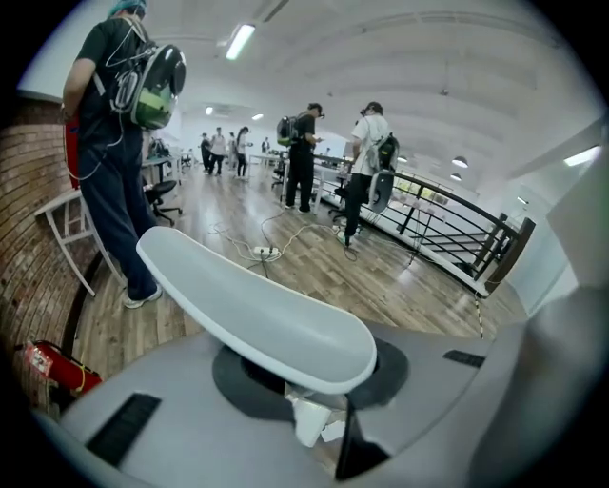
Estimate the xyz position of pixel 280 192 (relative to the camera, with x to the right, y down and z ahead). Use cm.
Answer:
(-59.9, -117.3, 322.7)

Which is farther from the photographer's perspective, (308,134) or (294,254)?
(308,134)

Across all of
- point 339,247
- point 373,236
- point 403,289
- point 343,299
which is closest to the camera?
point 343,299

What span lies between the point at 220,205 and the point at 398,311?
8.734 feet

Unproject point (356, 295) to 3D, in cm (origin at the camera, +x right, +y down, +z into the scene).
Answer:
(39.7, 42.3, 106.2)

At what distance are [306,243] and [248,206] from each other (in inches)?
50.56

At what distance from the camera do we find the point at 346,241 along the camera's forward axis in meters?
1.66

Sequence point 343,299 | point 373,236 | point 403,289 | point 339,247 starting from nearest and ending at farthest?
point 343,299 → point 403,289 → point 339,247 → point 373,236

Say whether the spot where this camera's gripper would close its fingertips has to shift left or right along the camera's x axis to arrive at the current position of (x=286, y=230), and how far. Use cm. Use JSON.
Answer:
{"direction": "left", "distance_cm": 24.3}

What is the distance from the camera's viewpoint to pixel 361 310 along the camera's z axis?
952 mm

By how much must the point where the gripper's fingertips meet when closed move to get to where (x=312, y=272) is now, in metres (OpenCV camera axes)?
(0.049, 0.203, 1.108)

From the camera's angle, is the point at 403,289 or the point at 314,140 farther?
the point at 314,140

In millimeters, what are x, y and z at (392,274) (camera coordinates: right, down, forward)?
(906, 333, 1360)

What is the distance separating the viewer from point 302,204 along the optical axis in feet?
7.30

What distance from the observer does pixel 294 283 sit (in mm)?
1074

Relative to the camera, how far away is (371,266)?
4.663ft

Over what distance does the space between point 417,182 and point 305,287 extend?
209.7 cm

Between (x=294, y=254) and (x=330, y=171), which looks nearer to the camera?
(x=294, y=254)

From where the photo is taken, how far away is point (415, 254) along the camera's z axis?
179.3cm

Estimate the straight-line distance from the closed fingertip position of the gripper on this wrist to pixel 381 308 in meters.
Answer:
1.14

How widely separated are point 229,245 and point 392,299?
1564 millimetres

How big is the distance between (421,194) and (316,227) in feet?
5.45

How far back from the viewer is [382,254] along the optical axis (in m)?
1.64

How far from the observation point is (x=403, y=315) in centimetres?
94.0

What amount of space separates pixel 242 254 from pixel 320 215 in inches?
58.48

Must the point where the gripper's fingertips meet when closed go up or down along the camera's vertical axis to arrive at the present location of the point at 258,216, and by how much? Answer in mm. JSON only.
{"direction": "up", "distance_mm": 411}

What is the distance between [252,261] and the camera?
46.92 inches
